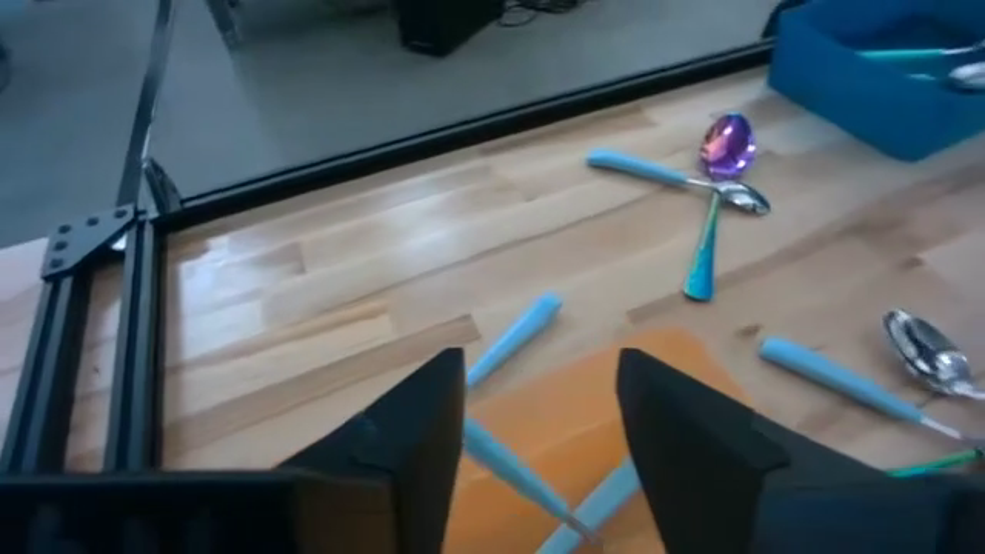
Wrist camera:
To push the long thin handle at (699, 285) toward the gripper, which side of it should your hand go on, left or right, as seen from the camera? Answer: Right.
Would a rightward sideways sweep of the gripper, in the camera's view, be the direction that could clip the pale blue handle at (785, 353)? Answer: Yes.
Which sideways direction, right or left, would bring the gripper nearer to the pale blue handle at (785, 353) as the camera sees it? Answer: Right.
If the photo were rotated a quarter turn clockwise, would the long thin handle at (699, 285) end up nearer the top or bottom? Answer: Bottom.
